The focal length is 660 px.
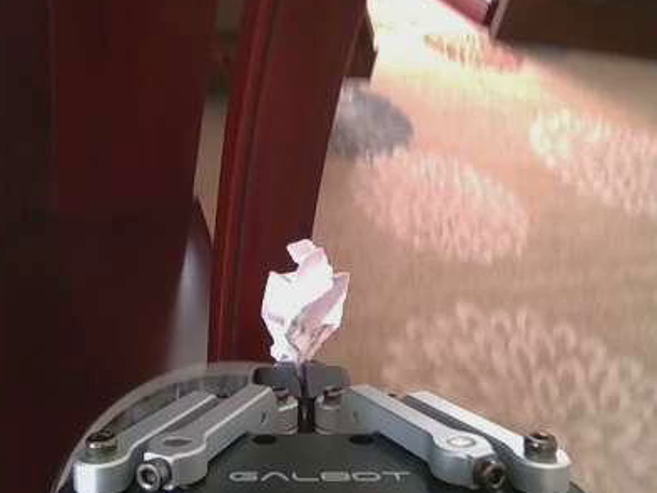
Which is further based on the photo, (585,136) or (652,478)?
(585,136)

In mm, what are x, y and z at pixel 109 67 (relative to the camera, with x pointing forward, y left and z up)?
(716, 249, 204)

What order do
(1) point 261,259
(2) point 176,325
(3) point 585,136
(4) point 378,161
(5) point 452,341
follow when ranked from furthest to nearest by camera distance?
(3) point 585,136
(4) point 378,161
(5) point 452,341
(2) point 176,325
(1) point 261,259

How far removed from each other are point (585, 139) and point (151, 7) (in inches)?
43.51

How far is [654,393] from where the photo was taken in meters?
0.886

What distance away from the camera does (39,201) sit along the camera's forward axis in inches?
30.69

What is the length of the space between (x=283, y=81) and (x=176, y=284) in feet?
1.335

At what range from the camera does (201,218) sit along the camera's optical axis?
34.18 inches

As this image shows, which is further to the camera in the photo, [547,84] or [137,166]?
[547,84]

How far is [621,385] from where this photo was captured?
88.6 centimetres

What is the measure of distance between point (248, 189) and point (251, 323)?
0.112 metres

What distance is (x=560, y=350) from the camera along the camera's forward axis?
35.96 inches

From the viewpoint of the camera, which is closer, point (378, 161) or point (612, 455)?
point (612, 455)

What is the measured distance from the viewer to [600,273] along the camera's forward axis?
42.82 inches

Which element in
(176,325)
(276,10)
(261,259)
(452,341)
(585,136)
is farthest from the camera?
(585,136)

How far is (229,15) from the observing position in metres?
1.123

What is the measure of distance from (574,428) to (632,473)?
0.073 metres

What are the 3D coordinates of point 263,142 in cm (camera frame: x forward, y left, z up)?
(43.2, 4.4, 6.9)

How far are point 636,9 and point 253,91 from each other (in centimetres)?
188.1

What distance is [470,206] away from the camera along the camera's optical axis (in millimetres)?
1162

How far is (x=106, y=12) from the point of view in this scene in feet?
2.223

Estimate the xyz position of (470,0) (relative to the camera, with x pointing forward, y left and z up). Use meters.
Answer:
(2.029, -0.434, 0.758)

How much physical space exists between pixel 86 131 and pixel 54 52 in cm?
10.2
